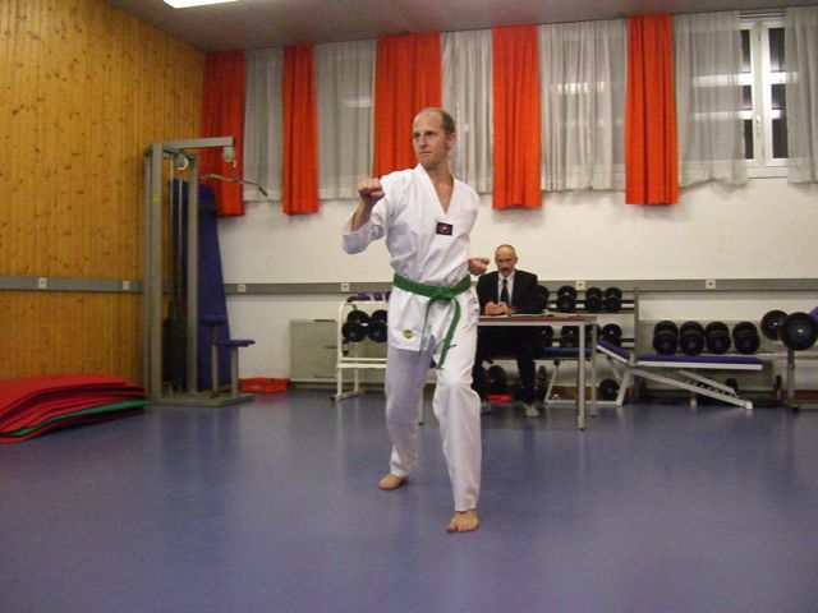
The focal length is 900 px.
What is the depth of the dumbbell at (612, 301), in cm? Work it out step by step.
Endpoints: (612, 286), (612, 312)
Real size ≈ 22.0 cm
Apparent size = 312 - 286 = 26 px
Distance = focal length * real size / apparent size = 900 * 22.0 / 26 = 761.5 cm
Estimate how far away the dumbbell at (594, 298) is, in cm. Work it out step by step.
Endpoints: (593, 287), (593, 313)
Real size ≈ 22.2 cm
Apparent size = 313 - 287 = 26 px
Distance = focal length * real size / apparent size = 900 * 22.2 / 26 = 768.5 cm
